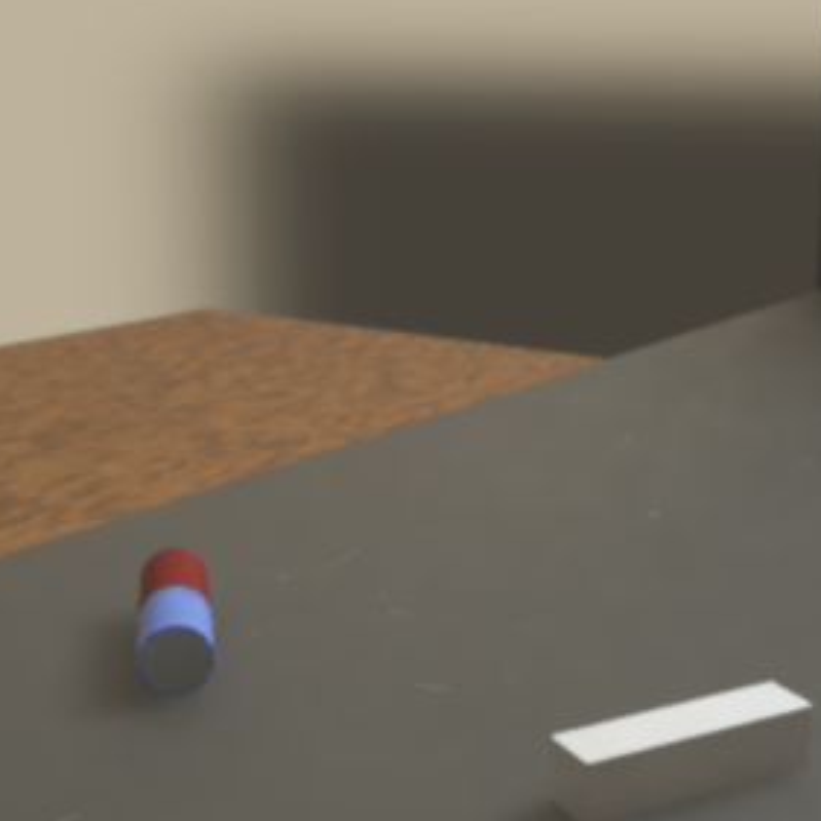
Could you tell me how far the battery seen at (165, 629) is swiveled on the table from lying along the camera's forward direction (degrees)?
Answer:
9 degrees.
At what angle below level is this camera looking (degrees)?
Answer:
13 degrees.
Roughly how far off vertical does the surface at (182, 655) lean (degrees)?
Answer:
0 degrees.
